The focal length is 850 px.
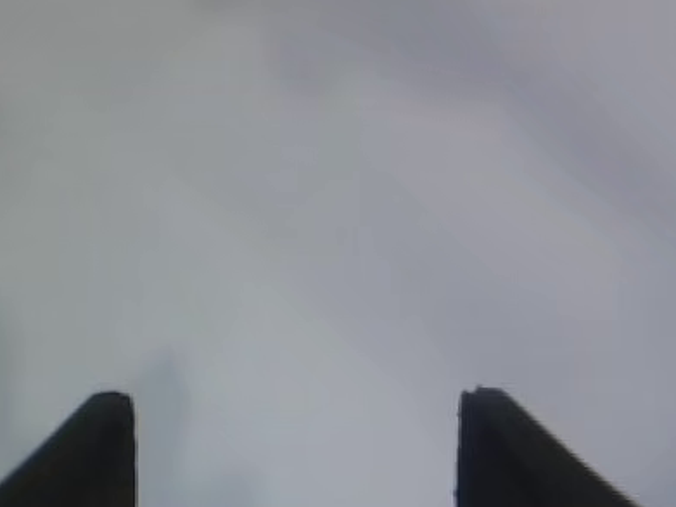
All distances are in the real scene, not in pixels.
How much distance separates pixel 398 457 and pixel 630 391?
0.075 meters

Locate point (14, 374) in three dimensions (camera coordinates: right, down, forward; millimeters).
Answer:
(-114, 43, 296)

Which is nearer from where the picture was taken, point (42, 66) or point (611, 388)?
point (611, 388)

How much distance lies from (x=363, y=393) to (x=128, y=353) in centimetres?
8.2

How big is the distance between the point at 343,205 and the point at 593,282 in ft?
0.275

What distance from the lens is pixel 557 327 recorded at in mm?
278

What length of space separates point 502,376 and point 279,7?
0.146 m

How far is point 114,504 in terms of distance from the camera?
10.6cm

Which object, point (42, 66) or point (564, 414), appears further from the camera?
point (42, 66)

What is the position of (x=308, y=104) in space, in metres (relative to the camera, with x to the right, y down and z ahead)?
(-0.010, -0.051, 0.291)

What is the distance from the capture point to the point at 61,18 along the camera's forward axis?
0.995ft

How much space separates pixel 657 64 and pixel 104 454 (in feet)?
0.784

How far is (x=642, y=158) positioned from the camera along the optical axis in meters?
0.280

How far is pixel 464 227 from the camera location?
283 mm

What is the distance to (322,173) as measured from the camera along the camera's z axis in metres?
0.289

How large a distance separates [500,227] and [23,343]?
170mm

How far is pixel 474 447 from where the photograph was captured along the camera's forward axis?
0.111 meters

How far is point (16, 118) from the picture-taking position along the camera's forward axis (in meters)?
0.302

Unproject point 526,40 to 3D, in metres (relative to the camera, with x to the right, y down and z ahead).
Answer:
(0.062, -0.071, 0.286)

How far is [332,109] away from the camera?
0.952 ft
